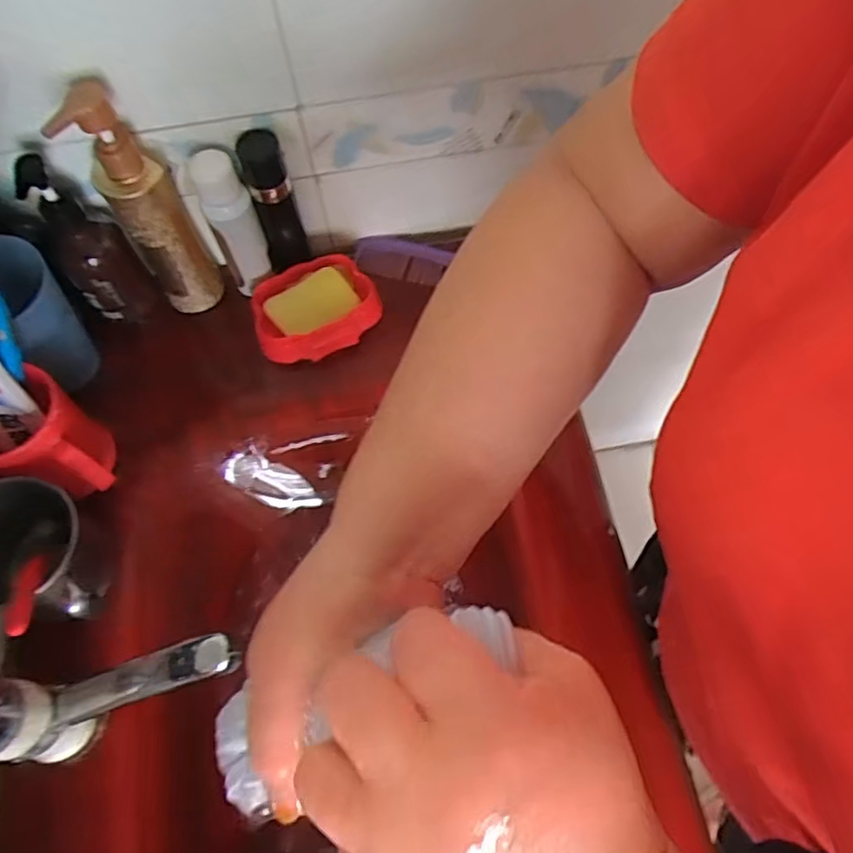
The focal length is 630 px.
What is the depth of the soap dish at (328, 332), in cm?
61.0
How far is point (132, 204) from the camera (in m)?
0.51
